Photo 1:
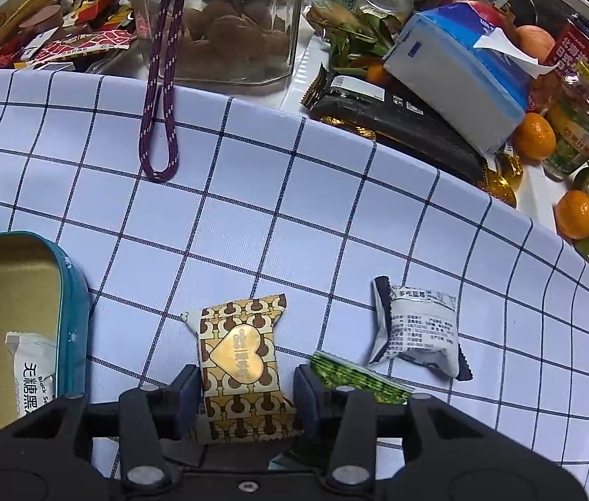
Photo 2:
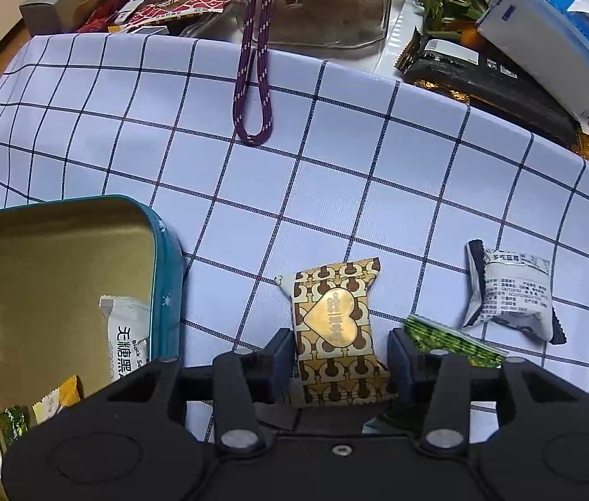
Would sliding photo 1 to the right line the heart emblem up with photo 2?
yes

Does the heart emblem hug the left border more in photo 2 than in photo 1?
no

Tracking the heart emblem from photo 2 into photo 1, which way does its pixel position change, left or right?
left

